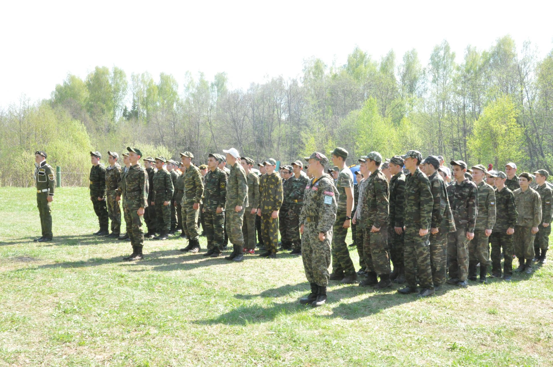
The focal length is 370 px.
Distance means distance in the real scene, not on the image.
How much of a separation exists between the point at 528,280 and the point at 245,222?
6.42m

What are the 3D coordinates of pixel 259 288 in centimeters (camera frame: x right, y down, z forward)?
(-30, 184, 652)

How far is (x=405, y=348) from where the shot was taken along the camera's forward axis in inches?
167

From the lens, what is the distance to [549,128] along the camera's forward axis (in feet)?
104

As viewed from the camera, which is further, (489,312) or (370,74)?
(370,74)

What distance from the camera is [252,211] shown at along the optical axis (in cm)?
937

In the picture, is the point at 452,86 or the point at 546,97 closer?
the point at 546,97

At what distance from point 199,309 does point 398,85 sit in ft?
161

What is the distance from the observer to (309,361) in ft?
12.8

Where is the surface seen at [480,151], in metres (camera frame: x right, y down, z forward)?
(18.59, -2.89, 33.97)

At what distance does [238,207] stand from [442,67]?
155ft

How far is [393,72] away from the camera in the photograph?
52062mm

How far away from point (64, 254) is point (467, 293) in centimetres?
853

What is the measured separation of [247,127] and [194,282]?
47.3 metres

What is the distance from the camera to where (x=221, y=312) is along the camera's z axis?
17.1ft

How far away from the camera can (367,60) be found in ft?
182

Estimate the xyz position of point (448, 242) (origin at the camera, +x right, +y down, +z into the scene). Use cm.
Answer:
(335, 115, 727)

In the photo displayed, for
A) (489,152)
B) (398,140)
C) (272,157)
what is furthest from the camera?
(272,157)

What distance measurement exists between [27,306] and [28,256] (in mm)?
3791

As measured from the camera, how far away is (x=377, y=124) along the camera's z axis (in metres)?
40.7

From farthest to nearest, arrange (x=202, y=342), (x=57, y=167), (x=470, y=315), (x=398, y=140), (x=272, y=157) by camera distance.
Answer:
1. (x=272, y=157)
2. (x=398, y=140)
3. (x=57, y=167)
4. (x=470, y=315)
5. (x=202, y=342)

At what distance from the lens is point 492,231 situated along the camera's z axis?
26.7 ft

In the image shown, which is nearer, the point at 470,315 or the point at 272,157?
the point at 470,315
